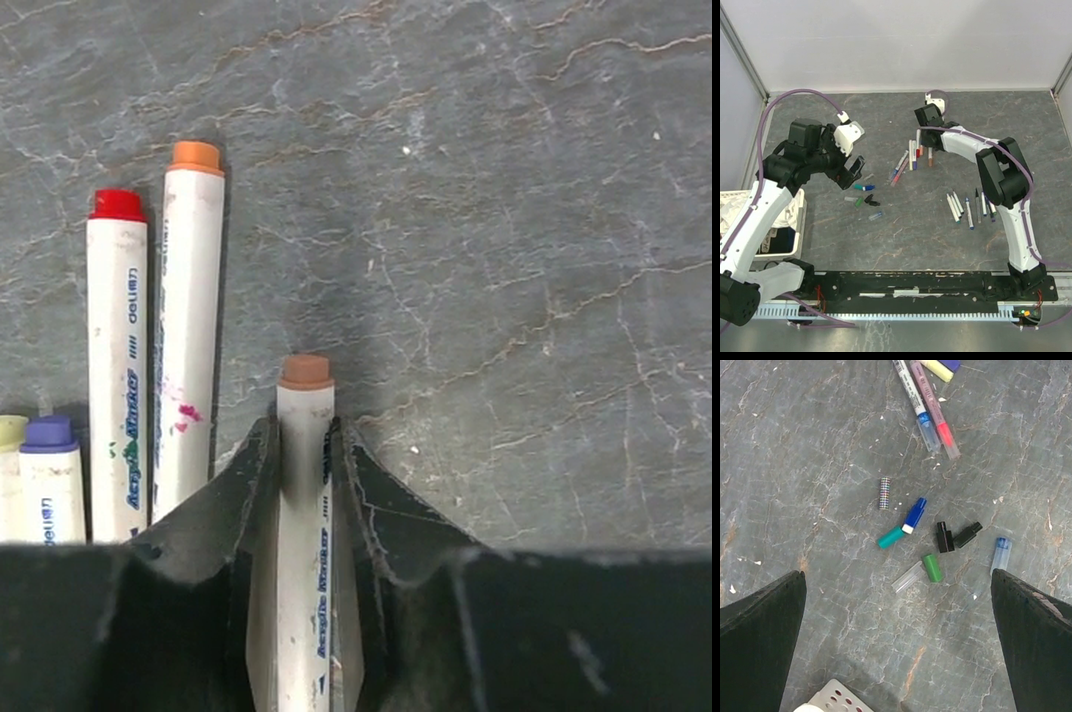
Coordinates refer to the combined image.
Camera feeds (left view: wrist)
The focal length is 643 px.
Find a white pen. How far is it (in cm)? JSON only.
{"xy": [306, 548], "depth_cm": 14.0}
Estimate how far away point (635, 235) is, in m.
0.150
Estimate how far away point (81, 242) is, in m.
0.149
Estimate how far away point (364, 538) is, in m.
0.080
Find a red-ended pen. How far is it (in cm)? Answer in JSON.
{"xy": [118, 371], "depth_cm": 14.3}
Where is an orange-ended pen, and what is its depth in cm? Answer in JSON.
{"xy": [189, 311], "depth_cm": 14.3}
